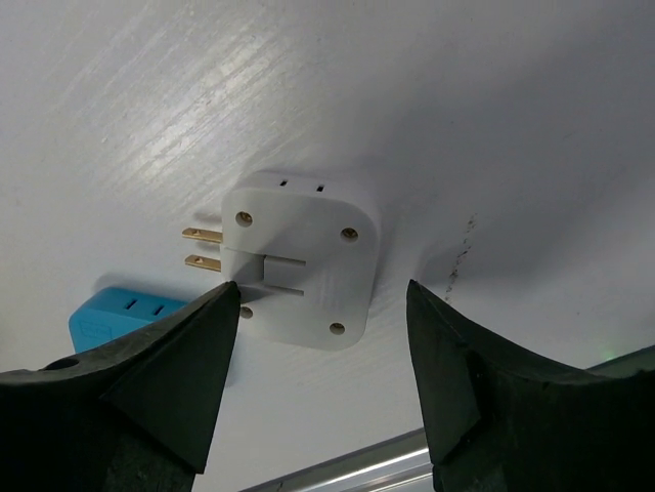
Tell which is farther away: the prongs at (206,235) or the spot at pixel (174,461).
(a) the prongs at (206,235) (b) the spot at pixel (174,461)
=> (a)
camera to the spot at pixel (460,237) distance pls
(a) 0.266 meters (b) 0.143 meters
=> (b)
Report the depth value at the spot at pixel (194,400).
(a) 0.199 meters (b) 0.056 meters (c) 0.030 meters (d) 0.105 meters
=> (d)
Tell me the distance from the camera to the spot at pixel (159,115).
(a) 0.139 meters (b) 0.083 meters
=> (a)
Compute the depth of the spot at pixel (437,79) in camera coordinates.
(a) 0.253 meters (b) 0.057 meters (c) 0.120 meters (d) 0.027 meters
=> (c)
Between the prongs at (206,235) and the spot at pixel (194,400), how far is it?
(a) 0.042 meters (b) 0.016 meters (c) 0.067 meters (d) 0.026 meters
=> (c)
